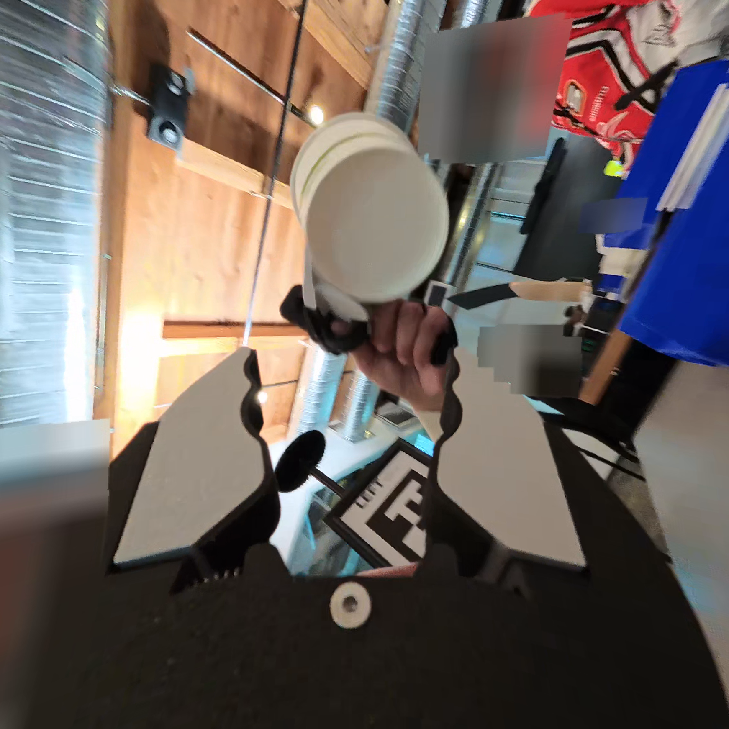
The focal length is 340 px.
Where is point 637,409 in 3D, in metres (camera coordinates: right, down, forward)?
(1.297, 0.216, 1.631)

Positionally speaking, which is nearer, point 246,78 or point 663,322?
point 663,322

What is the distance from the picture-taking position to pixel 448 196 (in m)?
4.73

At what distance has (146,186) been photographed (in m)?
1.75

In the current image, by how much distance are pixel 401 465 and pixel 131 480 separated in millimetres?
688

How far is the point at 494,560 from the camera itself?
6.3cm

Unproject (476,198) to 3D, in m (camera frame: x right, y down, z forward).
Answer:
(1.432, -2.122, 4.419)

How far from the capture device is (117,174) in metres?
1.70

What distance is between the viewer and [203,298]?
2.77 metres

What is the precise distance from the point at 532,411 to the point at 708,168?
315mm

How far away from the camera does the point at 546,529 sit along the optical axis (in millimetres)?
64

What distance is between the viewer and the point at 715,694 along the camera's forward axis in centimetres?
4.4

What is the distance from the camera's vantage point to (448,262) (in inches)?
183.18

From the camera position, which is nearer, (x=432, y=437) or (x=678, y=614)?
(x=678, y=614)

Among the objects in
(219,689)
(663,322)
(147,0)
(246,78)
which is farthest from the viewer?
(246,78)

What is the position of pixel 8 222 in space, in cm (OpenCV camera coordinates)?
(-126.6, -50.2, 118.1)

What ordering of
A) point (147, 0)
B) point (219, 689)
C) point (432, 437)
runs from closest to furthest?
point (219, 689)
point (432, 437)
point (147, 0)

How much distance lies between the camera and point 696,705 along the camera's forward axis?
0.04 metres

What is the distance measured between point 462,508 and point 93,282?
1.87 m

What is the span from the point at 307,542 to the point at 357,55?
4839mm

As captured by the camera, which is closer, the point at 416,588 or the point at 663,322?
the point at 416,588

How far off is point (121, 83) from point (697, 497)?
2.33 m

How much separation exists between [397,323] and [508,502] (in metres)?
0.24
